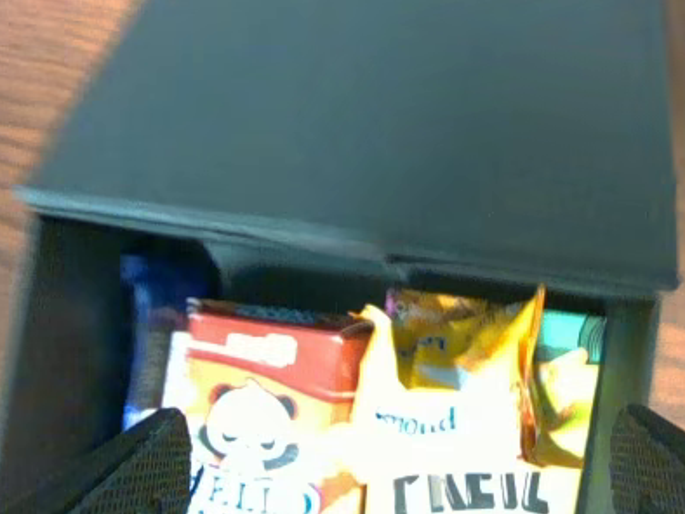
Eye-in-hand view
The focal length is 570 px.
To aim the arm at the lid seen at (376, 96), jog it 0.6 cm left and 3.9 cm up.
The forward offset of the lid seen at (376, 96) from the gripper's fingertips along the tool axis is 11.4 cm.
